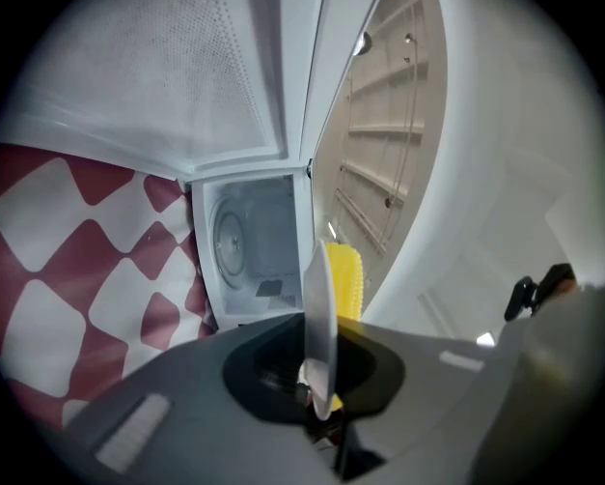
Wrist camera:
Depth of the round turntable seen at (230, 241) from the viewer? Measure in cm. 34.4 centimeters
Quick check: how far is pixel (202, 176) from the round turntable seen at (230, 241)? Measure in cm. 17.2 centimeters
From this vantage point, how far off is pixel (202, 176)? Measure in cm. 21.4 centimeters
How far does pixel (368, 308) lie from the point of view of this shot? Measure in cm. 228.4 centimeters
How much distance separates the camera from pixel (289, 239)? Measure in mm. 531 millimeters
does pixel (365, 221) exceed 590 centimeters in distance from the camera no
